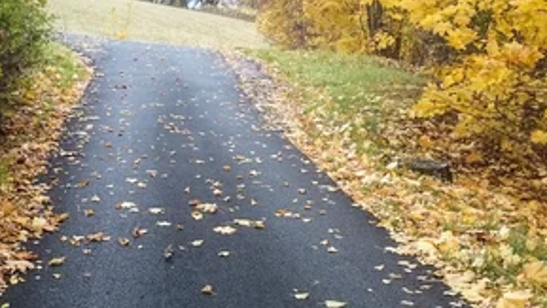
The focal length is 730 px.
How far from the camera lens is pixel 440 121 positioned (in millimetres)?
13207

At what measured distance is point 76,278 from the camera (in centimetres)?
597

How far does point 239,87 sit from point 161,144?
6.21 meters

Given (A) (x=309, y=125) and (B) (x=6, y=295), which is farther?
(A) (x=309, y=125)

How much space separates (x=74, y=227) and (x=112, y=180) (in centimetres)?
169

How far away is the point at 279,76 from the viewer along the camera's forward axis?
18225 mm

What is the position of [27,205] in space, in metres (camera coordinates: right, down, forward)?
(-2.67, 0.56, 7.69)

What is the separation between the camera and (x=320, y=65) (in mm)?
18540

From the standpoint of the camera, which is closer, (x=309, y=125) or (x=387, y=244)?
(x=387, y=244)

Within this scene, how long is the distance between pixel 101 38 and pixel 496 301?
2132 cm

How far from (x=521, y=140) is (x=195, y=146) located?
182 inches

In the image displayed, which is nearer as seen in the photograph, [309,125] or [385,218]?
[385,218]

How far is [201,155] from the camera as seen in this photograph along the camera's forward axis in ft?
33.8

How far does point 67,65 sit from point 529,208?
10874 millimetres

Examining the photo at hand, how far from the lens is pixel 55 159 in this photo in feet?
31.4

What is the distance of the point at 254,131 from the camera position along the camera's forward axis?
40.2ft

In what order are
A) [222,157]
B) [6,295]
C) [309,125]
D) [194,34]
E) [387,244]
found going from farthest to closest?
[194,34] > [309,125] > [222,157] > [387,244] > [6,295]

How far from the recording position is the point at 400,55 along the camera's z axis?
23076 millimetres

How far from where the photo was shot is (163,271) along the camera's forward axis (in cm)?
622

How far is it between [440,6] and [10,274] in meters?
5.52

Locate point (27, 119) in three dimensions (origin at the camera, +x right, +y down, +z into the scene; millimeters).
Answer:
(-3922, -542, 11262)

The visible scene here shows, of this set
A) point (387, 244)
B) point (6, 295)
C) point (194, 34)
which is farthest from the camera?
point (194, 34)

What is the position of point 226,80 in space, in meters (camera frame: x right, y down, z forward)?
(-1.16, -1.80, 17.74)
